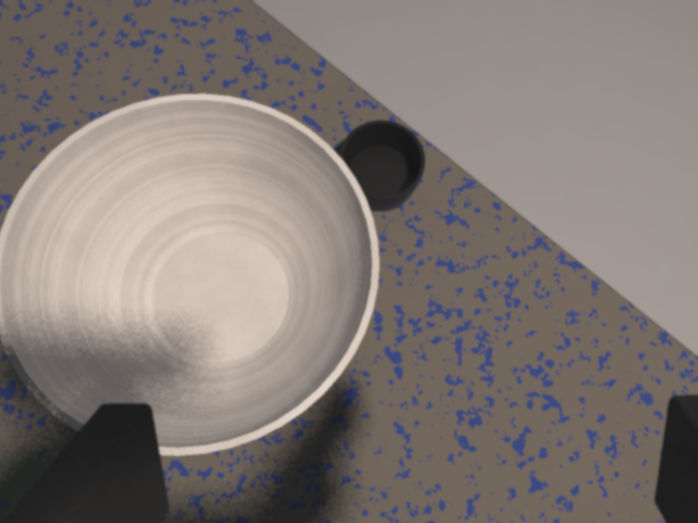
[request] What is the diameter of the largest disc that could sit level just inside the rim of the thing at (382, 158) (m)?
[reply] around 0.04 meters
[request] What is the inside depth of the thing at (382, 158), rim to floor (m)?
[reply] around 0.02 meters
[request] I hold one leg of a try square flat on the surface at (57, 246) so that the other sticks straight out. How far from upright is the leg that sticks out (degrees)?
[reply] around 61 deg
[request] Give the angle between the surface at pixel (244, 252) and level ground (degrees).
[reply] around 0 deg
